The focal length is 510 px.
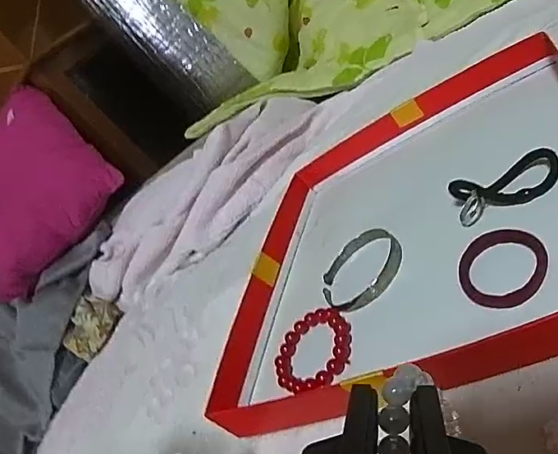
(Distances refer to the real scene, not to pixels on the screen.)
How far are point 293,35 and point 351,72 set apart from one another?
0.298 metres

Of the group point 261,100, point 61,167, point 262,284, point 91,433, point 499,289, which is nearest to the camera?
point 499,289

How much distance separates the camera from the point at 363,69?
704 mm

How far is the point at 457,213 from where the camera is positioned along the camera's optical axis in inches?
11.87

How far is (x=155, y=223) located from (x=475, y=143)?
0.536 metres

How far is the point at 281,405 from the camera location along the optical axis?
0.868 ft

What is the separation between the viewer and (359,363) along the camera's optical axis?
273 millimetres

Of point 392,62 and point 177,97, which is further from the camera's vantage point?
point 177,97

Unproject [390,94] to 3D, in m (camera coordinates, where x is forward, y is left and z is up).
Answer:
(0.565, -0.125, 0.155)

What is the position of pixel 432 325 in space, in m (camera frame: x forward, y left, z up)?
(0.252, -0.080, -0.052)

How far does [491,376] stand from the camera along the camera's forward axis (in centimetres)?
20.5

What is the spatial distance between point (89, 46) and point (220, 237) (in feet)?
2.391

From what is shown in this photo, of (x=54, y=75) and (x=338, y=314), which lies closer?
(x=338, y=314)

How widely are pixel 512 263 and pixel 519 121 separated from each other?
133 mm

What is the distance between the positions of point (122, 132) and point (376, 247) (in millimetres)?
909

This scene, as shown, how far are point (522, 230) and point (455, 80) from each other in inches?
7.46

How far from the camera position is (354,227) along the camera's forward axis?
1.264ft

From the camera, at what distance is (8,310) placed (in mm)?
892

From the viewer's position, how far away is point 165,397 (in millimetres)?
450

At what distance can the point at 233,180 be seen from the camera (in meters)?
0.675

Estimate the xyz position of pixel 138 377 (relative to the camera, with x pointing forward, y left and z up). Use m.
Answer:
(0.537, 0.164, -0.163)

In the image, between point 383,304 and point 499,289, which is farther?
point 383,304

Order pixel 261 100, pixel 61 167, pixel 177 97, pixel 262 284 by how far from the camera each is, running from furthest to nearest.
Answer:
pixel 177 97 > pixel 61 167 > pixel 261 100 > pixel 262 284
